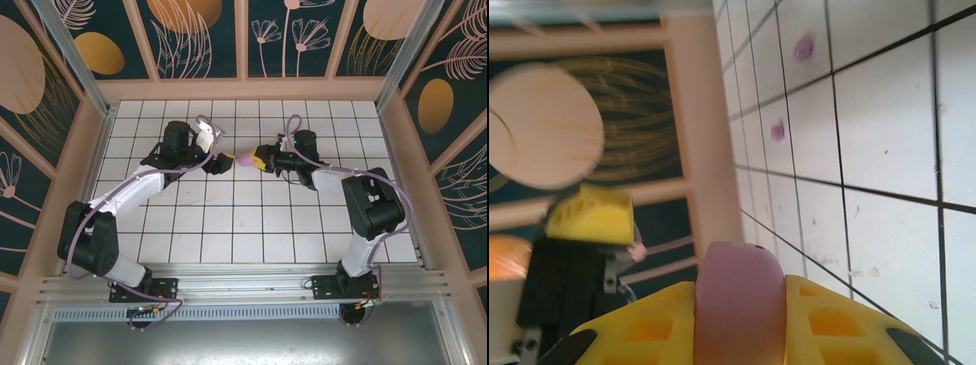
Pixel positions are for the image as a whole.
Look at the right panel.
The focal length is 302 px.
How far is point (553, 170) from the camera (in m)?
0.661
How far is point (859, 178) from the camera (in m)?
0.249
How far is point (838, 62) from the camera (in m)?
0.250
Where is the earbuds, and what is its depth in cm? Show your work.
Position in the image: (803, 49)
Endpoints: (801, 62), (807, 33)
Span in the image = sqrt((807 - 801)^2 + (62 - 33)^2) = 30 px
Physical span ≈ 2.8 cm
Distance = focal length * physical span / span in the image = 302 * 2.8 / 30 = 28.2 cm
